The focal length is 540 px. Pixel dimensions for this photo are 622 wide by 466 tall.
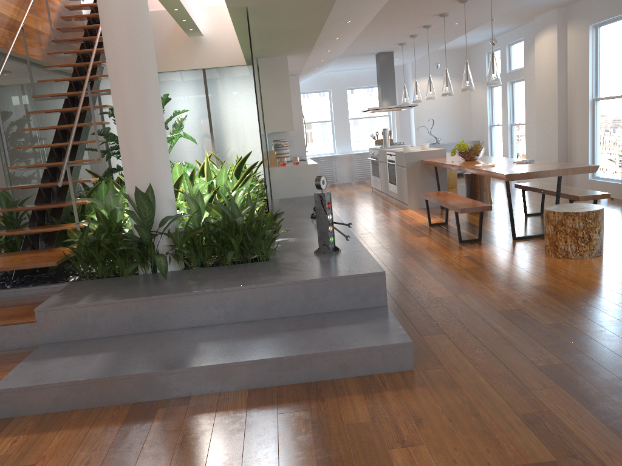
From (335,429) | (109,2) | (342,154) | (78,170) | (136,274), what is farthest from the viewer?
(342,154)

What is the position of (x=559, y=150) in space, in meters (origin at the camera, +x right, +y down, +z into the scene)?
(3.84, -1.27, 8.33)

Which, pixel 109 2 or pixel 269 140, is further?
pixel 269 140

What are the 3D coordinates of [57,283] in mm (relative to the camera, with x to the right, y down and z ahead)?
(-1820, 360, 3867)

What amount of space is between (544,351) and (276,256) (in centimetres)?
190

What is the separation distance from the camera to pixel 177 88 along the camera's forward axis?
7770mm

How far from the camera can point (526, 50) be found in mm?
9249

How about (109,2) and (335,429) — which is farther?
(109,2)

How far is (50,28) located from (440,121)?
828 centimetres

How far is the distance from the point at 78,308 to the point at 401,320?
1.98 metres

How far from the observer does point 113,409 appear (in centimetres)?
263

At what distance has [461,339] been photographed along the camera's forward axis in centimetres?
308

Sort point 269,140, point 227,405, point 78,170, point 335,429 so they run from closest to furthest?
point 335,429 → point 227,405 → point 78,170 → point 269,140

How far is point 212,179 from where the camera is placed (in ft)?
15.5

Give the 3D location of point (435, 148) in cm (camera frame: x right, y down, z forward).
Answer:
(184, -124, 795)

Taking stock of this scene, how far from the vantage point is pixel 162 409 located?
2591mm

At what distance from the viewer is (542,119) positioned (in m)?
8.71

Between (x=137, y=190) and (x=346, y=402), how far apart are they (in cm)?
194

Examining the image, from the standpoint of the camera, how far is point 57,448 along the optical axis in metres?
2.33

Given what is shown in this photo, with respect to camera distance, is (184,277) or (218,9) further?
(218,9)

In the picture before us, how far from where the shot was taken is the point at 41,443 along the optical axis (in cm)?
238

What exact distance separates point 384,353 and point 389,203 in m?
6.11

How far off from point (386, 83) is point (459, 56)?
3.05 meters
